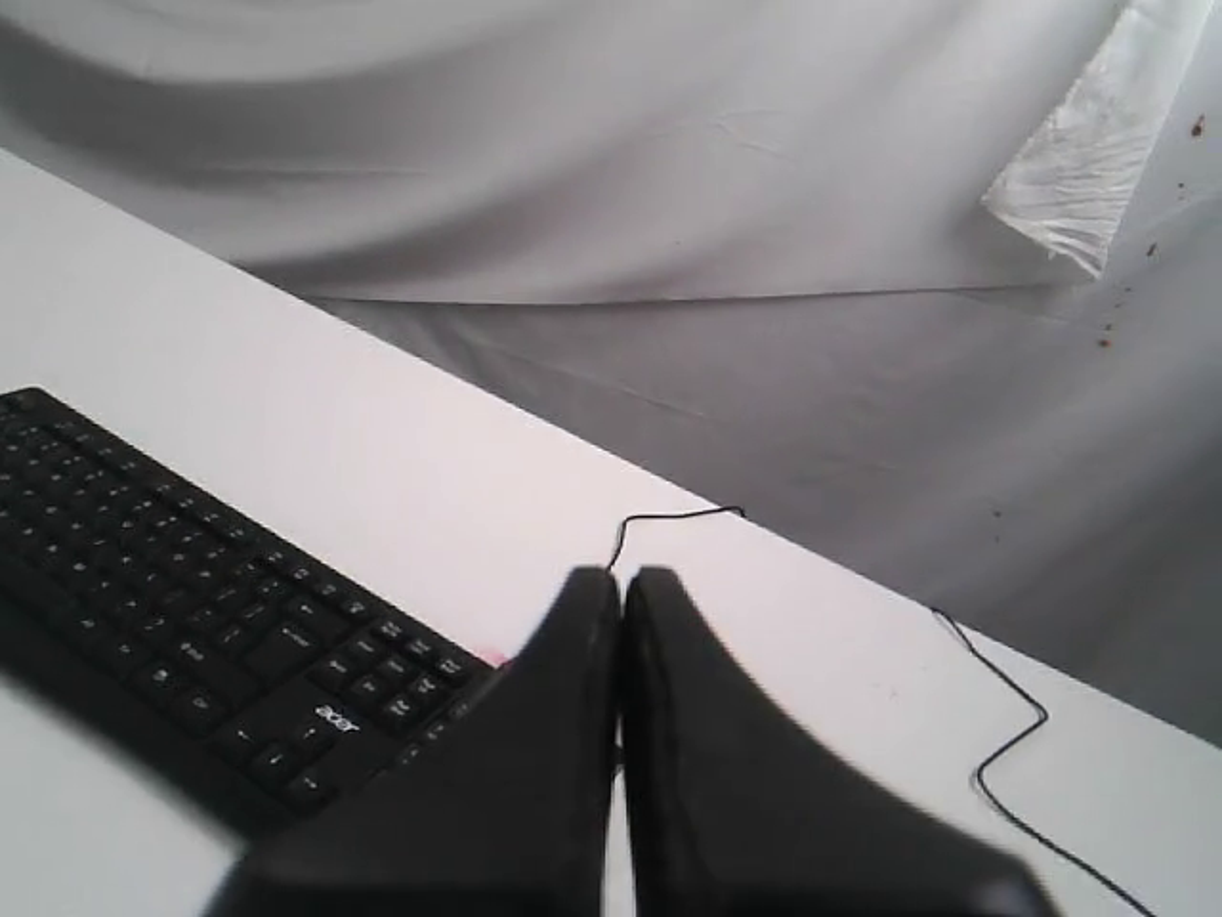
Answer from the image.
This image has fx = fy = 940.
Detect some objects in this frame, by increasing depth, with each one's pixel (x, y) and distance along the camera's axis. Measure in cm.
1. black keyboard: [260, 681], 43.4 cm
2. gray fabric sheet: [1039, 469], 118.9 cm
3. gray fabric sheet: [531, 151], 126.3 cm

